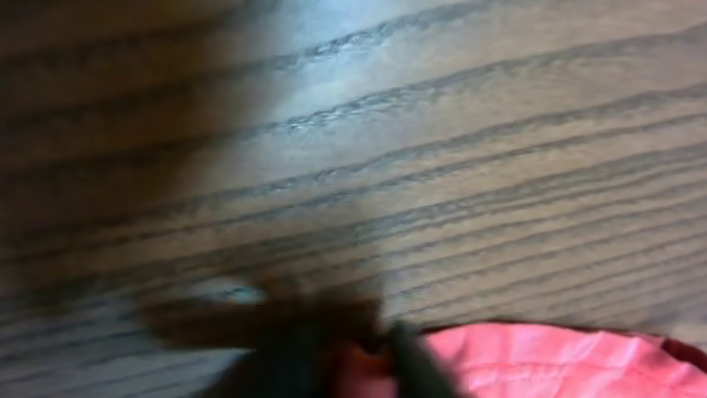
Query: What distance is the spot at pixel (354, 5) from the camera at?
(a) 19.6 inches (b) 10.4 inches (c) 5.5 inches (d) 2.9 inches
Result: d
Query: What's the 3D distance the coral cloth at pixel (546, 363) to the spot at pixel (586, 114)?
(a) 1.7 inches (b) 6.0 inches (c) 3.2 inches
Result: c
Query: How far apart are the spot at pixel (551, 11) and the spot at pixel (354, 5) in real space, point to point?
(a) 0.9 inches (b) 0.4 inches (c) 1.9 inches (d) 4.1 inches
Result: c
